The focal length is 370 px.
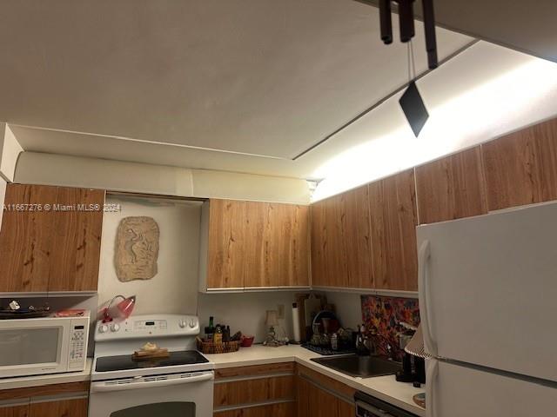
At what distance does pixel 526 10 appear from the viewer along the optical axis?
1.12 m

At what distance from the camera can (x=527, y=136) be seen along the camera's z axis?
1561 millimetres

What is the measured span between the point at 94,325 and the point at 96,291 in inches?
17.0

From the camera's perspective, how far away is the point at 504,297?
4.08ft

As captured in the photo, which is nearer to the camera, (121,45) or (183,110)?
(121,45)

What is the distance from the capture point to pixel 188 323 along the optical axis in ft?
10.1

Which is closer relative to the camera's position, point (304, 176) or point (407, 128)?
point (407, 128)

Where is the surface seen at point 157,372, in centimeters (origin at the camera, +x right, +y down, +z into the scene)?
(-79, 107, 242)

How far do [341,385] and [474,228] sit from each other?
1387 millimetres

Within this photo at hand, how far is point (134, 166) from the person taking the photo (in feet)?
9.89

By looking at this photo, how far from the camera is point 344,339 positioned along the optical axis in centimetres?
298

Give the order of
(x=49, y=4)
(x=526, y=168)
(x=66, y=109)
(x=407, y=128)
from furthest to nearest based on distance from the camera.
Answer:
(x=407, y=128), (x=66, y=109), (x=526, y=168), (x=49, y=4)

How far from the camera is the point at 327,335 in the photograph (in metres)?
3.09

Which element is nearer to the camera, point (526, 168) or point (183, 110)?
point (526, 168)

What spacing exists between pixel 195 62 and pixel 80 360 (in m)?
1.98

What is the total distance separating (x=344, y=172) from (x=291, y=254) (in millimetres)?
863

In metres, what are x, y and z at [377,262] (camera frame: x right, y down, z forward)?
(0.65, 0.36, 2.46)

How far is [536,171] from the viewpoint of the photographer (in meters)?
1.51

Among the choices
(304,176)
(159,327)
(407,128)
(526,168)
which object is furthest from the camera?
(304,176)

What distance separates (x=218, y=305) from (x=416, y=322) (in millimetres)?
1669

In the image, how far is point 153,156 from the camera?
288cm

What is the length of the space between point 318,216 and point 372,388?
1598 mm

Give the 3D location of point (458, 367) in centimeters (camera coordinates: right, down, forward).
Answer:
(68, 60, 140)
